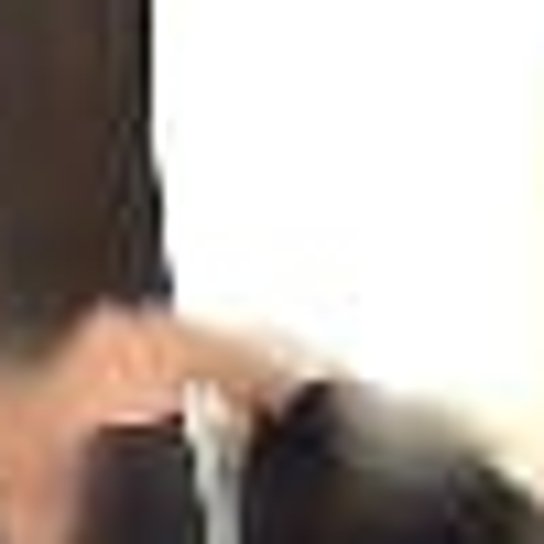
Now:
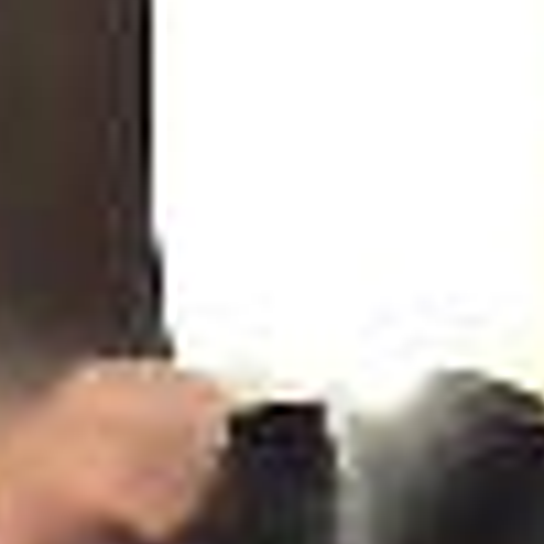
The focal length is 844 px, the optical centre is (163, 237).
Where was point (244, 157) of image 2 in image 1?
[244, 106]
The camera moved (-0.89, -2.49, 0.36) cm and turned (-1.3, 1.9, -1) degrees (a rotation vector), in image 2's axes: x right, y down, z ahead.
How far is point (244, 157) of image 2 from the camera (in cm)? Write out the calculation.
Same point in image 1: (244, 106)
Lens distortion: small
With the camera's turn undone = (244, 106) rotated by (1.3, -1.9, 1) degrees = (219, 88)
Parallax in y = 88 - 157 = -69 px
Pixels from centre = 88 - 237 = -149 px
Depth = (focal length * move down - pixels from centre * move ahead) / parallax = (844 * (-2.49) - (-149) * 0.36) / (-69) = (-2101.56 - (-53.64)) / (-69) = -2047.92 / (-69) = 29.7 cm
